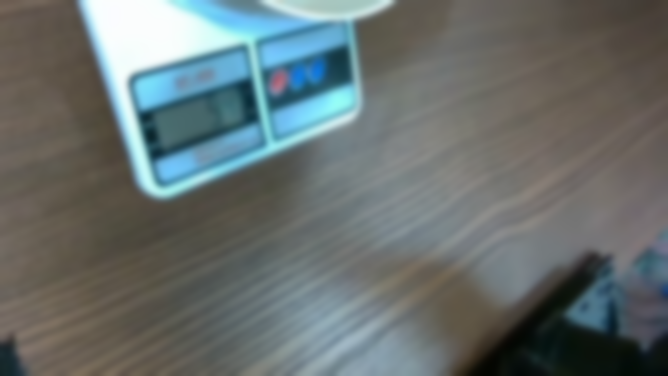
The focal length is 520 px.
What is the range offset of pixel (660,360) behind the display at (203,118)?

approximately 159 millimetres

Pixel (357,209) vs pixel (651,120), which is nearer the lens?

pixel (357,209)

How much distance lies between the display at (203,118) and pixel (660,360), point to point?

approximately 384 millimetres

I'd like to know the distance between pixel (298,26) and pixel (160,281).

approximately 157 millimetres

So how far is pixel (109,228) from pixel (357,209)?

approximately 169 millimetres

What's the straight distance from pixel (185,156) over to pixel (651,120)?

approximately 633 millimetres

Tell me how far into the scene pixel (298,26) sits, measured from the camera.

approximately 285 millimetres

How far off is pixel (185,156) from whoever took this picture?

approximately 251 millimetres

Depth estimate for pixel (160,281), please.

approximately 263 millimetres

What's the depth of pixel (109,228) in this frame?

approximately 244 millimetres

